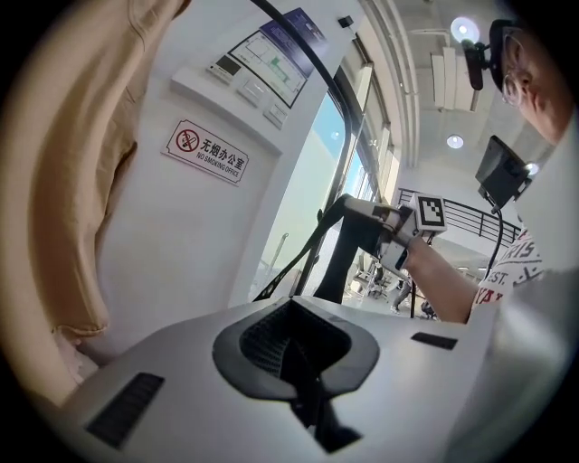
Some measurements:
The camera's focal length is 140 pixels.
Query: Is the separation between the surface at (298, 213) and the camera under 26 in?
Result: no
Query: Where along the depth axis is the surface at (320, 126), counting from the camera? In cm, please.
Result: 112.0 cm from the camera.
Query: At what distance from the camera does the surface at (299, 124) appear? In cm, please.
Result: Estimated at 49.0 cm.
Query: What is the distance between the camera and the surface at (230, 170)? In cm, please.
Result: Close to 40.8 cm.
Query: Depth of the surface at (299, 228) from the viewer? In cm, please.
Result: 133.2 cm.
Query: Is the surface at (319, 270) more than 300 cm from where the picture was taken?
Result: no
